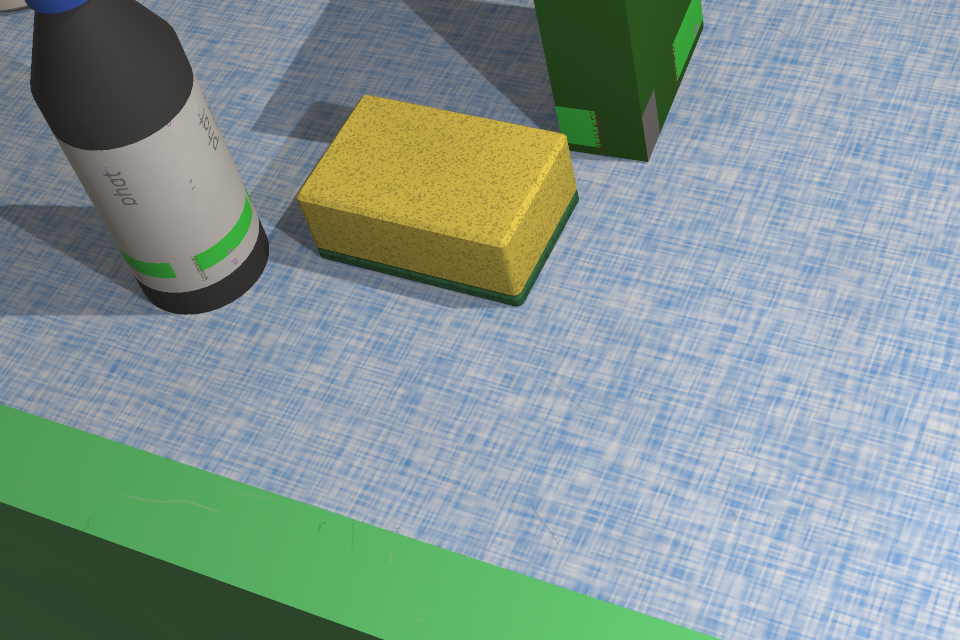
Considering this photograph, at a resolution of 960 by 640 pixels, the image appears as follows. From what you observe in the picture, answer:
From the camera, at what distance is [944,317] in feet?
1.888

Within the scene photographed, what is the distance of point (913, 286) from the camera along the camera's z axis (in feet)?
1.925

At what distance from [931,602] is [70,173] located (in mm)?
430

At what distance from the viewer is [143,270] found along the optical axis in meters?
0.630

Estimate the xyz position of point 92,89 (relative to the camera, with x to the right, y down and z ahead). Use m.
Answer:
(-0.139, -0.083, 0.553)

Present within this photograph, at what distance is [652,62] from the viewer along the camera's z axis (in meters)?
0.631

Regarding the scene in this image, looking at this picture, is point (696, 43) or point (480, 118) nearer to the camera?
point (480, 118)

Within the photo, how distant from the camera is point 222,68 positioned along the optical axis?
0.742 m

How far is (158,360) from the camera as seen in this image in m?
0.635

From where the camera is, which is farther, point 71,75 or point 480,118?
point 480,118

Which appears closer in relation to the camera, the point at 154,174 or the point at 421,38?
the point at 154,174

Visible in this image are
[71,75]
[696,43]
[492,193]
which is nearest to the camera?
[71,75]

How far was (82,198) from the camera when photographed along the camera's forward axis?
70.4cm

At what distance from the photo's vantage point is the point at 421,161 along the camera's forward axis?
0.621 metres

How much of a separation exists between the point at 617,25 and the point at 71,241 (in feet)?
0.872

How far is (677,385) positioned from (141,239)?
219 millimetres

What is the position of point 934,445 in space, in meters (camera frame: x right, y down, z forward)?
(0.160, 0.044, 0.543)

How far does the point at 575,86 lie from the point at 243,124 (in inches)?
6.75

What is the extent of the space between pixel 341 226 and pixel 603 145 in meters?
0.118

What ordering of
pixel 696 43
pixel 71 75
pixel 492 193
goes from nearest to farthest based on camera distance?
pixel 71 75 < pixel 492 193 < pixel 696 43

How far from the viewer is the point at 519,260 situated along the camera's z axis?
60.2 centimetres

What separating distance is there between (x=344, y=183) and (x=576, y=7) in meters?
0.116

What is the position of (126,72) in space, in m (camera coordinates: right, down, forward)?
(-0.127, -0.089, 0.554)
